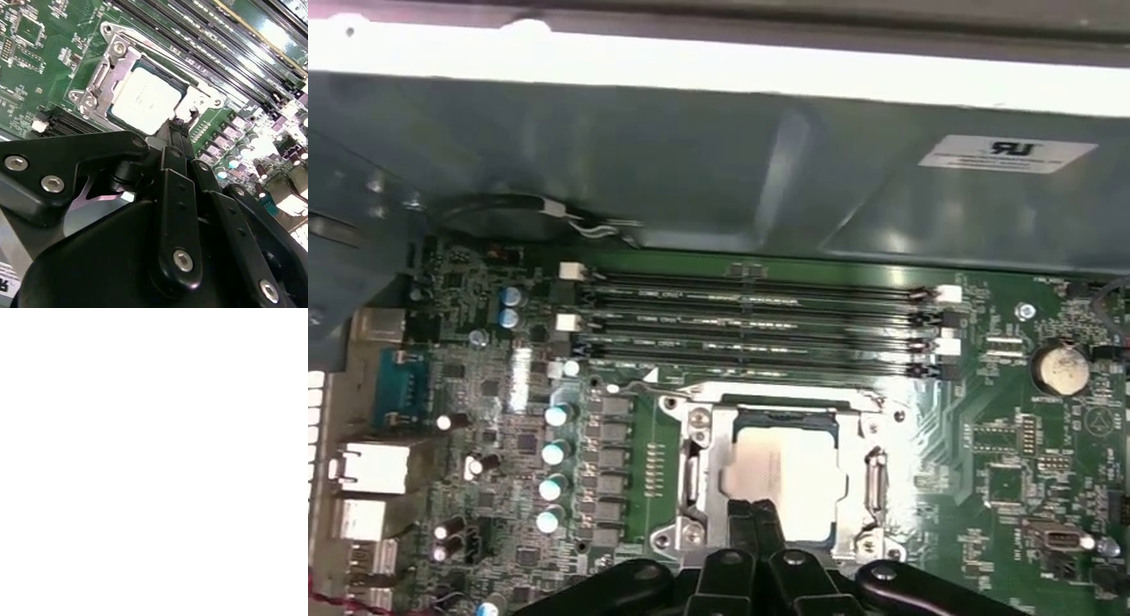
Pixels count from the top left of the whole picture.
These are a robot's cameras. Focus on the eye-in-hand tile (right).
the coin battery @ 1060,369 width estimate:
2.3 centimeters.
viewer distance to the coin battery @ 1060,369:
20.6 centimeters.
